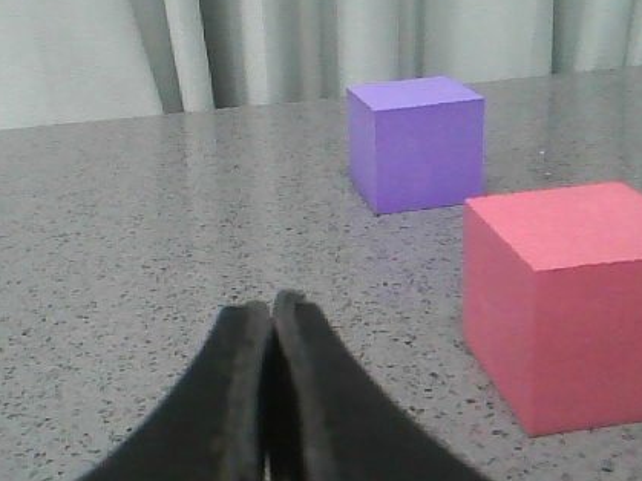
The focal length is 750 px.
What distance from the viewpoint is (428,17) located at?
2.243 feet

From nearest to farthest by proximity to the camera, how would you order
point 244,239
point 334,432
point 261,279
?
1. point 334,432
2. point 261,279
3. point 244,239

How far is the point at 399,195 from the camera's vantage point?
41.4 centimetres

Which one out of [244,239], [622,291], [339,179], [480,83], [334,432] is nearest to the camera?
[334,432]

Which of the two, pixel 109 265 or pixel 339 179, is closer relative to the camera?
pixel 109 265

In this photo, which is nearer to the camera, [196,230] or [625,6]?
[196,230]

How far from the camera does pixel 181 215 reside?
0.432 metres

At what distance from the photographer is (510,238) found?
247mm

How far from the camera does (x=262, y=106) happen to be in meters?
0.643

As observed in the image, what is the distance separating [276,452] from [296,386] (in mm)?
16

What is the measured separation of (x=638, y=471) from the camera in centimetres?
23.6

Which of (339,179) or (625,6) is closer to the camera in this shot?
(339,179)

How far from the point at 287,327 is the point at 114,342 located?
21.8 centimetres

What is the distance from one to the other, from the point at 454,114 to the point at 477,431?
195 mm

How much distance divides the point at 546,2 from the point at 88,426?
1.818 feet

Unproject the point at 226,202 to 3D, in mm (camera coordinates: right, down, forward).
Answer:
(-57, -22, 446)

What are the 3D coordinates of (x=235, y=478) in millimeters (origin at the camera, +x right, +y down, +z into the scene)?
(-8, 22, 72)

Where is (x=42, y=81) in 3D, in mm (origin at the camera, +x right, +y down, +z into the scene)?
(-236, -134, 615)

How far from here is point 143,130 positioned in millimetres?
593

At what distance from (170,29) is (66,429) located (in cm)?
44.0

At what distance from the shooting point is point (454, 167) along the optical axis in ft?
1.356

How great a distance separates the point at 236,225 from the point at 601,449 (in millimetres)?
224

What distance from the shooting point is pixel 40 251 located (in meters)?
0.395
